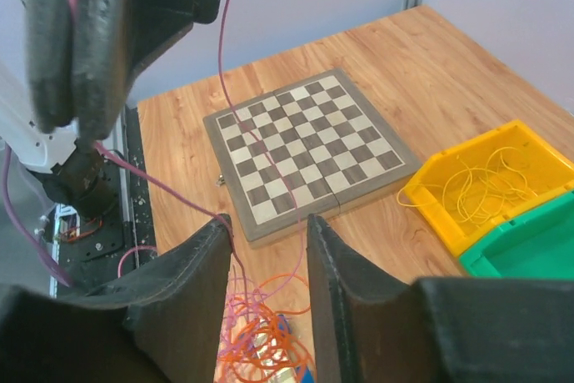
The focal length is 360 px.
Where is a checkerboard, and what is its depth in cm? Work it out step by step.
Location: (311, 128)
Edges: (226, 184), (384, 120)
Size in the image = √((384 − 226)² + (184 − 120)²) = 170 px
Actual size ≈ 28.7 cm
Distance = focal length × actual size ÷ size in the image = 360 × 28.7 ÷ 170 = 60.8 cm
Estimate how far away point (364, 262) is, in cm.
9.3
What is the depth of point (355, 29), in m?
0.819
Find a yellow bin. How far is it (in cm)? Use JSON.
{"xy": [501, 173], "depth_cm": 53.3}
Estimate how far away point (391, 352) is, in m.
0.044
